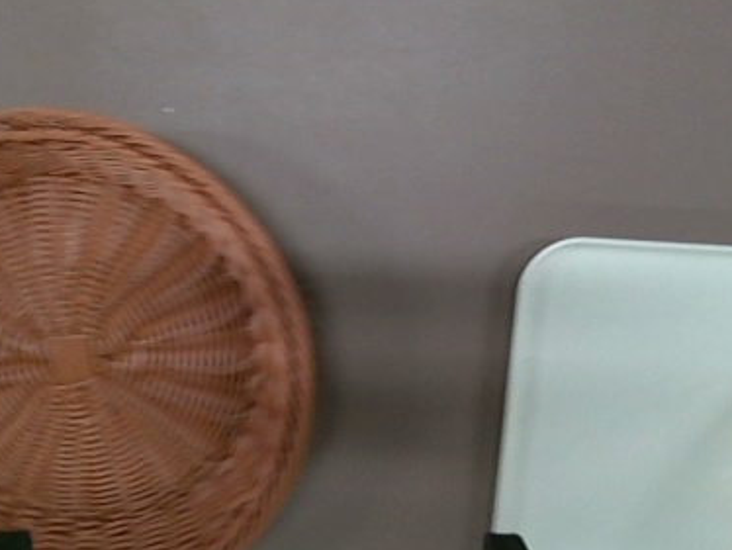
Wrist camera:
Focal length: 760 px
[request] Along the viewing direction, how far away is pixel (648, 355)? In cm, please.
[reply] 46.1cm.
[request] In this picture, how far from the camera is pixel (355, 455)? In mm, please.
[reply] 474mm.
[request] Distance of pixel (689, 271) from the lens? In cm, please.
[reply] 45.2cm.
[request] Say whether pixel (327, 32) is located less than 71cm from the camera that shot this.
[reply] Yes.
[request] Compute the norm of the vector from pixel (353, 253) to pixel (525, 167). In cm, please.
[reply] 11.1cm.
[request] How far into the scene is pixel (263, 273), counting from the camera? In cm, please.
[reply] 40.1cm.
